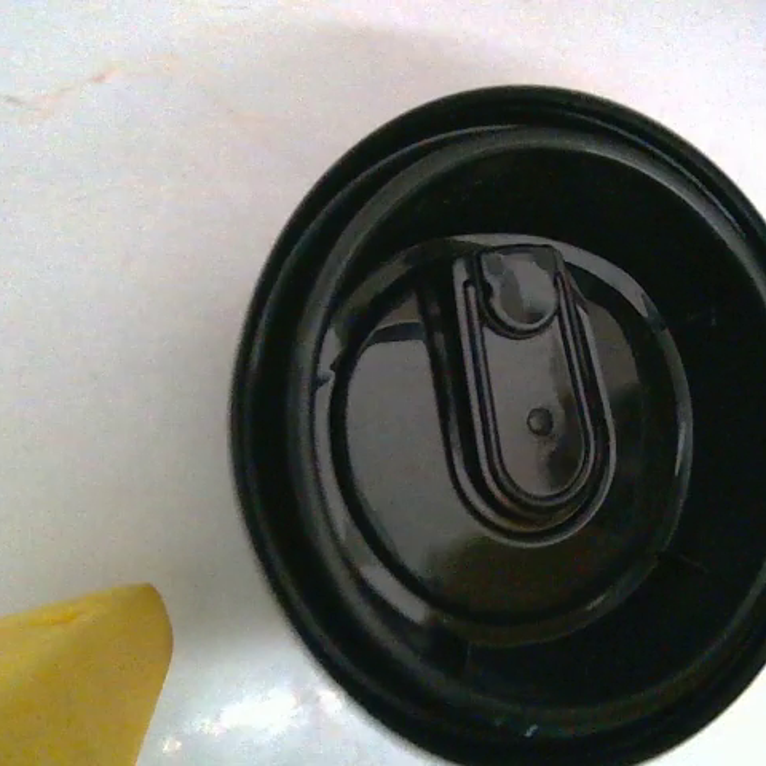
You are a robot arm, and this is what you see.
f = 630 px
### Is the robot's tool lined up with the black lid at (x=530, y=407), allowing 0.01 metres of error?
No

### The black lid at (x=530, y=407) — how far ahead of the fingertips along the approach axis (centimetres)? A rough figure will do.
About 2 centimetres

